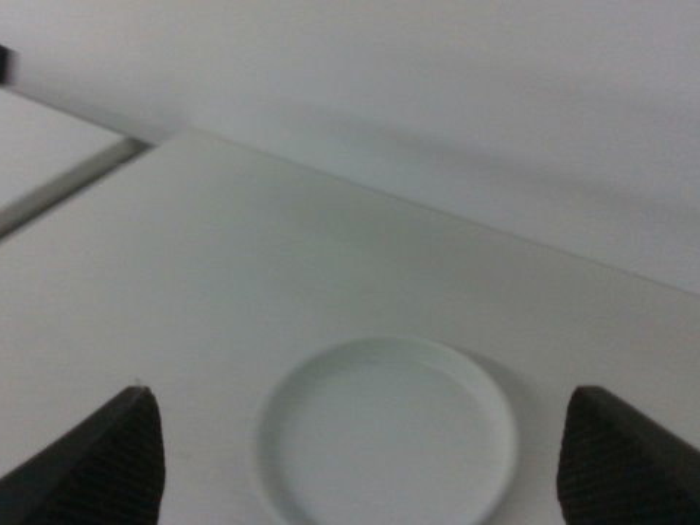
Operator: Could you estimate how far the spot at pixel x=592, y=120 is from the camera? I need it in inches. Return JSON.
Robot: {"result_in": 22.1}
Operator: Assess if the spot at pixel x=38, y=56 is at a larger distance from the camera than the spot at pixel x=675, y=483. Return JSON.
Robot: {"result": true}
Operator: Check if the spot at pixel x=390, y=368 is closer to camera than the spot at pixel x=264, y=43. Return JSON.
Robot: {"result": true}
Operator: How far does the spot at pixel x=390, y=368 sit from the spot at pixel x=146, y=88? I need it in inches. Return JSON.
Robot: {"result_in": 22.6}
